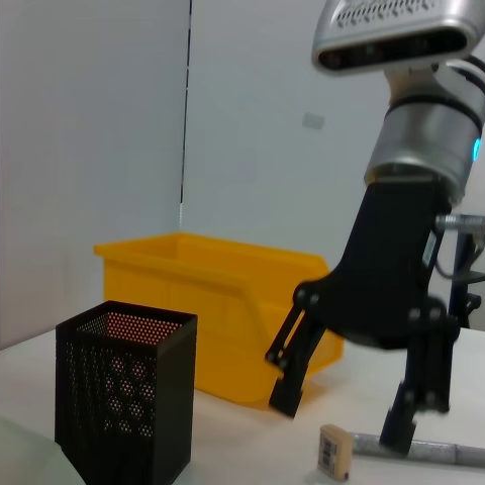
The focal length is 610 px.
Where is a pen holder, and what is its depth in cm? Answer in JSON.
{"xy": [124, 394], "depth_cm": 38.0}
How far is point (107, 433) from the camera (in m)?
0.39
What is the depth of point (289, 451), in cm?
47.0
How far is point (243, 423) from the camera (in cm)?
51.1
